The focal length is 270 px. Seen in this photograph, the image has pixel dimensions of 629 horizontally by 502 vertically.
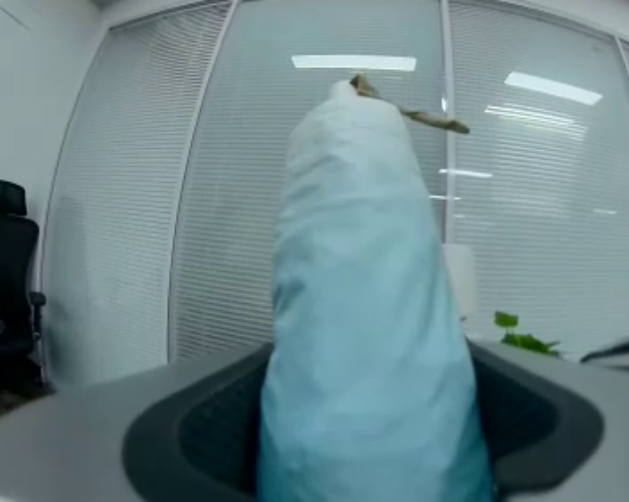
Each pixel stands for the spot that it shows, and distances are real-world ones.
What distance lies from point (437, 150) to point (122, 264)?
56.98 inches

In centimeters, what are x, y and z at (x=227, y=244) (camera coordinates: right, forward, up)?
(-33.9, 104.4, 2.0)

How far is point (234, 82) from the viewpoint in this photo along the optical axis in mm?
1060

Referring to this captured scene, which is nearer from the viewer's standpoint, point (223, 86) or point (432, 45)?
point (432, 45)

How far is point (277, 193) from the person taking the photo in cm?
100.7

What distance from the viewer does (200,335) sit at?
3.490 feet

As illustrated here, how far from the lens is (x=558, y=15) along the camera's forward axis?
70.4 cm

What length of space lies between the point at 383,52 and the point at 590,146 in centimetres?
101.9

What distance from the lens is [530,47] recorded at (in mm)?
775

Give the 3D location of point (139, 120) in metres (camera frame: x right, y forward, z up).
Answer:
(-0.902, 1.167, 0.618)

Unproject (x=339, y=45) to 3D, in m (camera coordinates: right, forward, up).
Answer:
(0.081, 0.965, 0.894)

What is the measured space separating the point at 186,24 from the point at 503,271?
198.5 cm

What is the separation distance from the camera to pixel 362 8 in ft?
3.105

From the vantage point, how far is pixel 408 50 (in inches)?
35.48

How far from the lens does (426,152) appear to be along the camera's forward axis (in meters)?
0.891

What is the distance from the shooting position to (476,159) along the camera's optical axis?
852 mm

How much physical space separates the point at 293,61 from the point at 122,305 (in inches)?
52.90

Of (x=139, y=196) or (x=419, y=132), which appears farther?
(x=139, y=196)

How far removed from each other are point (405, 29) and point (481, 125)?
0.575 meters

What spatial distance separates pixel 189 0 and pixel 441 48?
145.3 centimetres

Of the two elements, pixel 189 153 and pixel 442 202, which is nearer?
pixel 442 202
